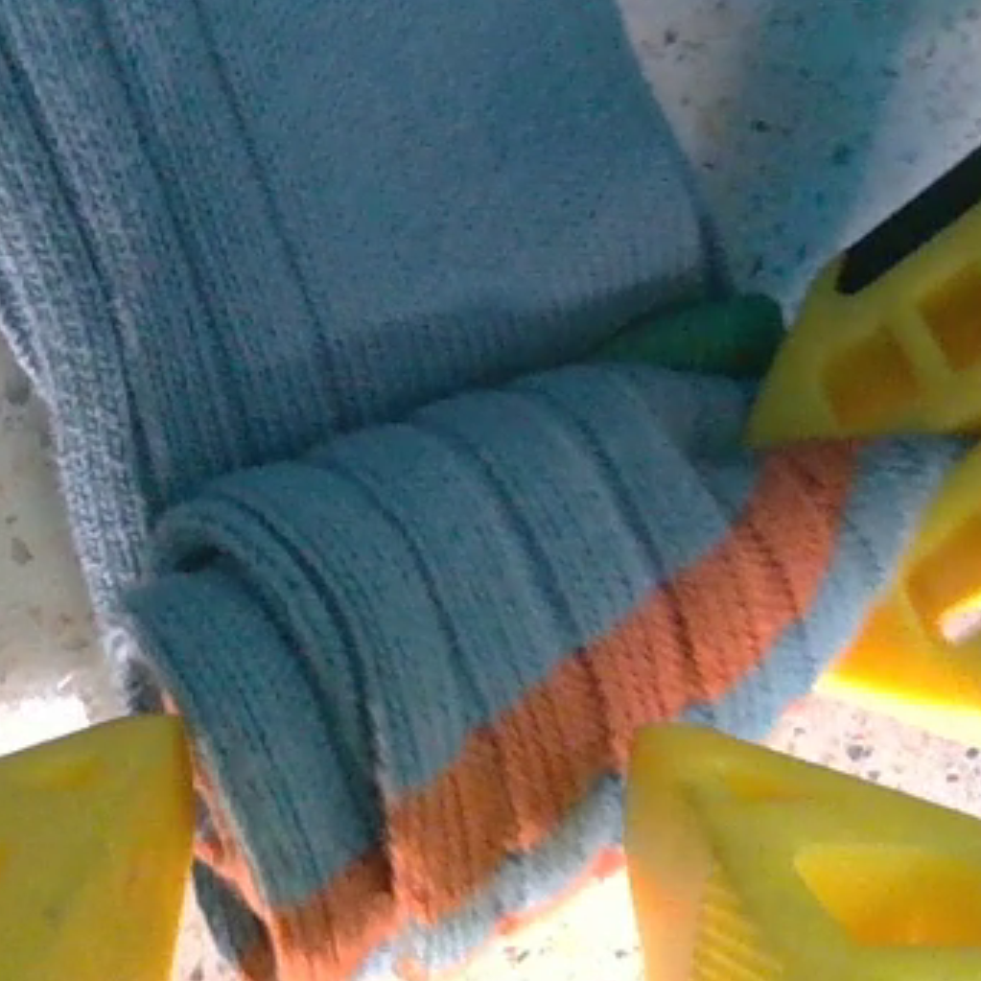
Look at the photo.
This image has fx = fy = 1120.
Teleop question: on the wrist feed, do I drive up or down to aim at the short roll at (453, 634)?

up

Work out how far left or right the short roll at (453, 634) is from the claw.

right 0.004 m

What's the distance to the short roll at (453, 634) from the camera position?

0.091 m

